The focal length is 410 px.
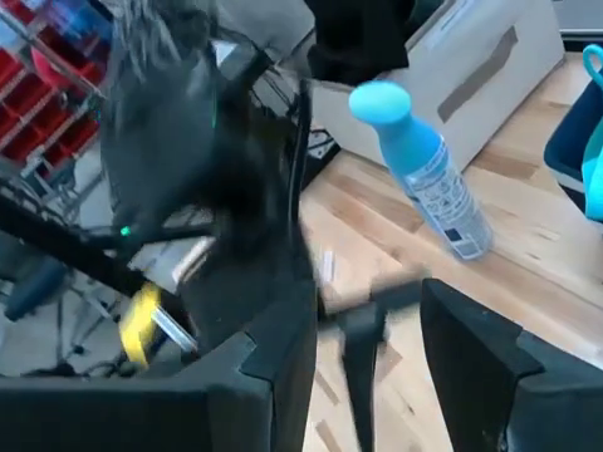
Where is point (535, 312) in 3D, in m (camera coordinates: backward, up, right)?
(-0.401, -0.089, 0.243)

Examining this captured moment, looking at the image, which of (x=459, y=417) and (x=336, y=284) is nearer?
(x=459, y=417)

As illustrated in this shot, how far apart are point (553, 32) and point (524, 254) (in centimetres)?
32.7

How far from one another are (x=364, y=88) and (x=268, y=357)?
349 millimetres

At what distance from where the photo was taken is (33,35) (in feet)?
6.33

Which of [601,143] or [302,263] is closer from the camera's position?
[302,263]

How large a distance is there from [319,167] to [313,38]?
241 mm

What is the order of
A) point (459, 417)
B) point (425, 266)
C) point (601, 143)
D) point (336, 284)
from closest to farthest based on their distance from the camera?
point (459, 417) → point (601, 143) → point (425, 266) → point (336, 284)

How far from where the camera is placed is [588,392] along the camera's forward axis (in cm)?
4.3

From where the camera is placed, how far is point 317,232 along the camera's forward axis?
2.317 feet

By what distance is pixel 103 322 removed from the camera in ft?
10.34

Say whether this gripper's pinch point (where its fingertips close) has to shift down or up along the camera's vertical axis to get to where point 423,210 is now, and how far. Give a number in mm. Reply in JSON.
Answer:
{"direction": "up", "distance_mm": 36}

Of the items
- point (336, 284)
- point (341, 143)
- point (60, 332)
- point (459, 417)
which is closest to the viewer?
point (459, 417)

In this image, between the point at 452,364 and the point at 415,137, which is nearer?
the point at 452,364

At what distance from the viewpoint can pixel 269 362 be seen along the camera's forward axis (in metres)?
0.06

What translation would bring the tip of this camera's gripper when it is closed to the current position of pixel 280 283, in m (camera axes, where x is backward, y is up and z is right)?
(-0.088, -0.008, -0.027)

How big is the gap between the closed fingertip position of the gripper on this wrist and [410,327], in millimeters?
409

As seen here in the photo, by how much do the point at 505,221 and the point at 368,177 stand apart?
0.27 m

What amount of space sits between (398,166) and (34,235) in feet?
1.81

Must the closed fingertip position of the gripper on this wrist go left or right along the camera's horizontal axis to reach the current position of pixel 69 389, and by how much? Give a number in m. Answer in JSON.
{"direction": "left", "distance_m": 0.037}

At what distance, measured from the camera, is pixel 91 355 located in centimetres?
297.8

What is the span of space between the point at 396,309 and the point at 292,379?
166 mm

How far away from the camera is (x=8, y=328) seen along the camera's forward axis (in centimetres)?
404.1

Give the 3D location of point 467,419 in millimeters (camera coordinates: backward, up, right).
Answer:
(-73, -36, 31)

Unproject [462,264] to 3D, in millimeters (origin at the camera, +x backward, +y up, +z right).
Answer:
(-488, -47, 200)

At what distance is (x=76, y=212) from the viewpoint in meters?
4.93

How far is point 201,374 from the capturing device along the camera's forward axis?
0.06m
